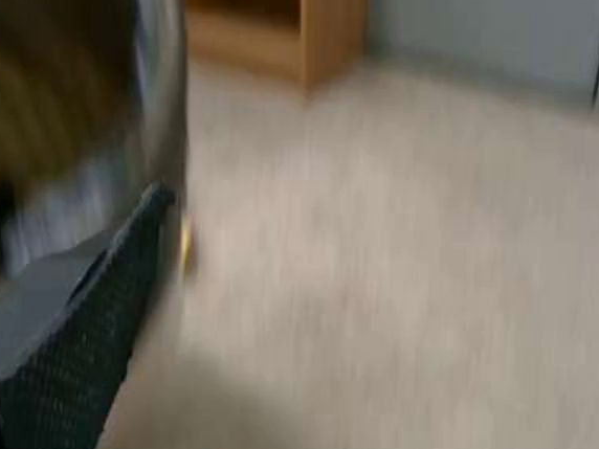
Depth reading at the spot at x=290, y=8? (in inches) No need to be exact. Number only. 50
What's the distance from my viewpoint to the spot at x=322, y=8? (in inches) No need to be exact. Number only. 41
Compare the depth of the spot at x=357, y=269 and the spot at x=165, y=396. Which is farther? spot at x=357, y=269
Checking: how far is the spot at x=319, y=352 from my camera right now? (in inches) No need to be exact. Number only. 21
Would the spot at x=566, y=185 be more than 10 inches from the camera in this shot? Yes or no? Yes.
